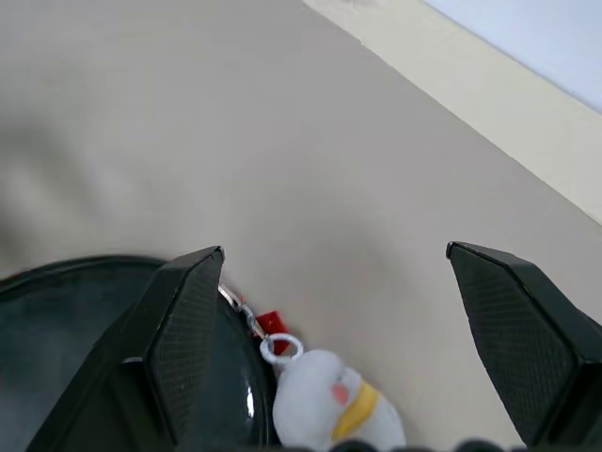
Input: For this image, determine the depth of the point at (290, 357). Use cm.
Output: 19.5 cm from the camera.
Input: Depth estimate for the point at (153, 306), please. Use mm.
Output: About 69 mm from the camera.
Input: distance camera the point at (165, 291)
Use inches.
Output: It's roughly 2.9 in from the lens.
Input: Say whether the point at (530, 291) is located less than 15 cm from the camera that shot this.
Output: Yes.
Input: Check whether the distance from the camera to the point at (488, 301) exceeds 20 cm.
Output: No.
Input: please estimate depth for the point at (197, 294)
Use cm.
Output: Depth: 8.2 cm.
